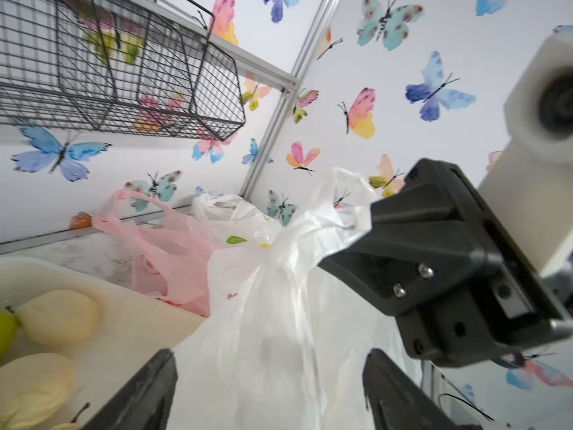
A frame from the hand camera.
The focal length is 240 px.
shallower of the pink bag at pixel (174, 258) and point (293, 181) ... pink bag at pixel (174, 258)
point (364, 59) behind the white tray at pixel (124, 292) (depth) (centimetres) ... 31.6
farther one between point (409, 417) and point (385, 78) ... point (385, 78)
lens-to-point (303, 85) distance (centimetres) ... 75.7
point (19, 220) distance to camera (centimetres) ... 38.6
